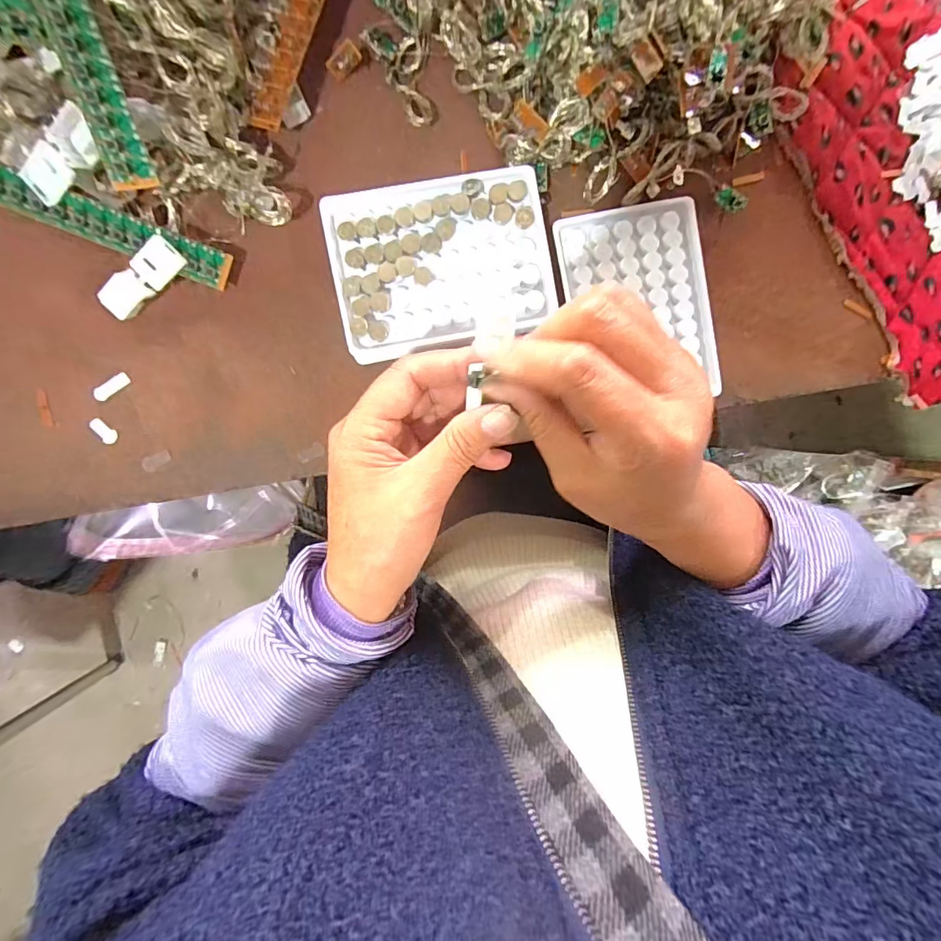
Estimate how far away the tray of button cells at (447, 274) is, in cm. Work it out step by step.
Edge pixels: (333, 283), (547, 240)
Real span ≈ 13.6 cm
Span in pixels = sqrt((547 - 333)^2 + (283 - 240)^2) = 218 px
Focal length ≈ 450 px
Depth = focal length * real span / span in pixels = 450 * 13.6 / 218 = 28.1 cm
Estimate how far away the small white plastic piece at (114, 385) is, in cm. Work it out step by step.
Edge pixels: (94, 399), (128, 376)
Real span ≈ 2.6 cm
Span in pixels = sqrt((128 - 94)^2 + (399 - 376)^2) = 41 px
Depth = focal length * real span / span in pixels = 450 * 2.6 / 41 = 28.5 cm
